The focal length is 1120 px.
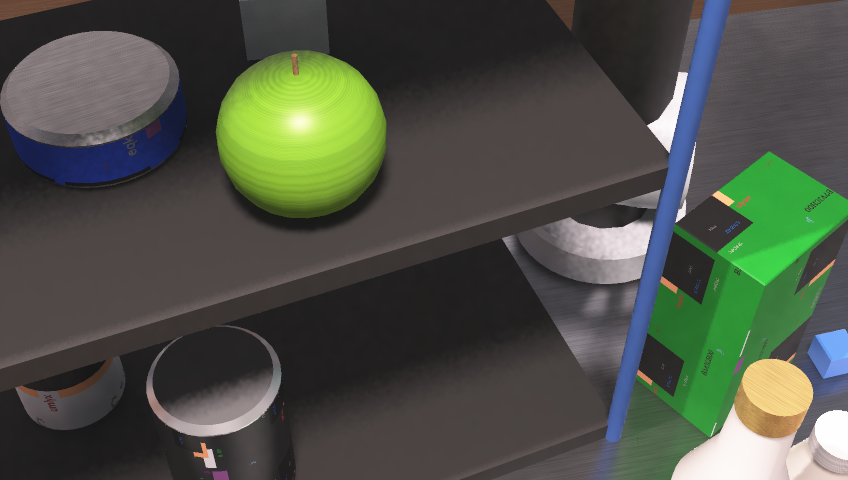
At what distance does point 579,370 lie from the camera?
752 millimetres

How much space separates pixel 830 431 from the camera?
0.577 metres

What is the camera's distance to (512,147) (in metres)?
0.560

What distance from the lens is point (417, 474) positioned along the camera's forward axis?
27.48 inches

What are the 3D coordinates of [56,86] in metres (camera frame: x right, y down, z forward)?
(-0.176, -0.073, 0.535)

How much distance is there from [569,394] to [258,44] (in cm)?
31.1

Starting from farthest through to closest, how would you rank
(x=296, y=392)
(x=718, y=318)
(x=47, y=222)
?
(x=296, y=392) → (x=718, y=318) → (x=47, y=222)

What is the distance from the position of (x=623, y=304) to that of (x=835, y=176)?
229 millimetres

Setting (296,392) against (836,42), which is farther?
(836,42)

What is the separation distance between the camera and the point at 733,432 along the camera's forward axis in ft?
1.644

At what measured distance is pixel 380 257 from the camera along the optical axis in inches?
20.19

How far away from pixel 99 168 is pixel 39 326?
0.084 metres

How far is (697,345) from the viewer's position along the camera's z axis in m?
0.693

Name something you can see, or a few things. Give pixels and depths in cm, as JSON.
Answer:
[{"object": "cube", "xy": [830, 353], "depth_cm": 75.3}]

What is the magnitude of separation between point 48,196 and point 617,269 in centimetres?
42.1

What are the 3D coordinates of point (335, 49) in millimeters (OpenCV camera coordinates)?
(-48, -104, 611)

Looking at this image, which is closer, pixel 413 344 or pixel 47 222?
pixel 47 222

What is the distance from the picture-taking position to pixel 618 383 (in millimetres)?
688
